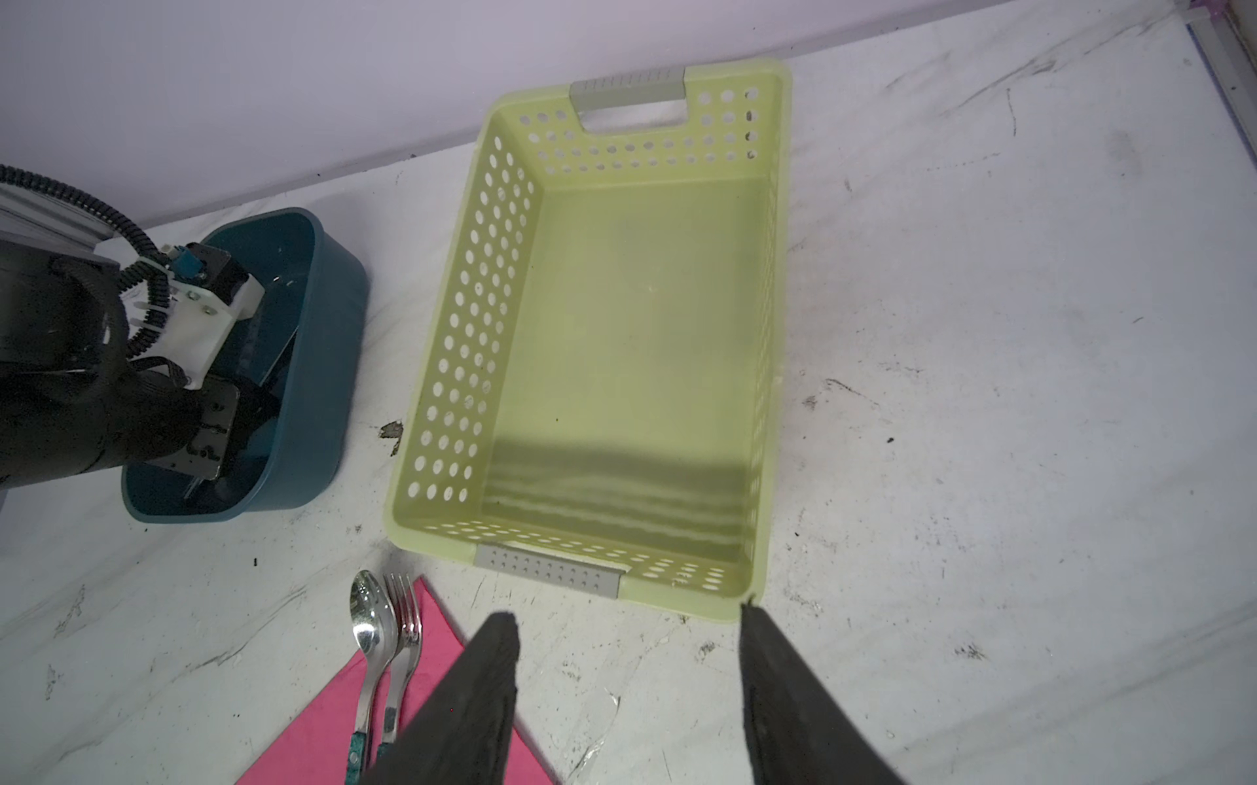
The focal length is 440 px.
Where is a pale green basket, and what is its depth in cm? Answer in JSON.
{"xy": [586, 464], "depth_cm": 31.3}
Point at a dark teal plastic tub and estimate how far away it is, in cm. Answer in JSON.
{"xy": [311, 276], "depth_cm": 36.2}
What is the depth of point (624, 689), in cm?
27.1
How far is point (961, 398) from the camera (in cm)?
26.4
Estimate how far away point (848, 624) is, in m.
0.249
